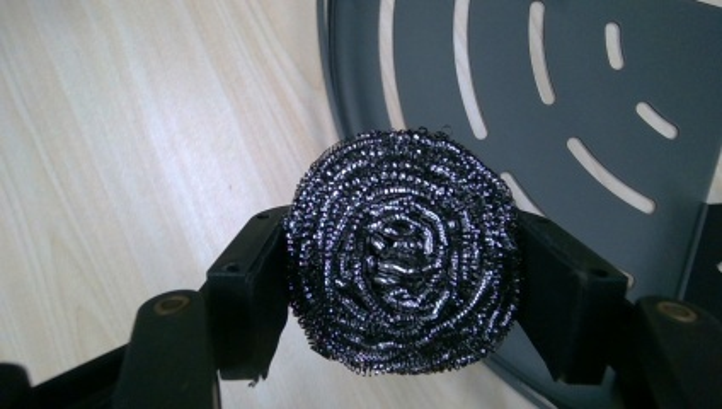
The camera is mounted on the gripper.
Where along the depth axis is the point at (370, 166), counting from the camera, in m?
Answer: Approximately 0.074m
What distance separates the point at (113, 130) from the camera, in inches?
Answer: Approximately 8.0in
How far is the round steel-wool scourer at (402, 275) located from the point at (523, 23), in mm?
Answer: Approximately 186mm
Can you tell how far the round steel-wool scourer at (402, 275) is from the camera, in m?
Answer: Approximately 0.070m
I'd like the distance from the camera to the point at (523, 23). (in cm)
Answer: Approximately 19.7cm
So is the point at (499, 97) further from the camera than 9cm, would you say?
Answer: Yes
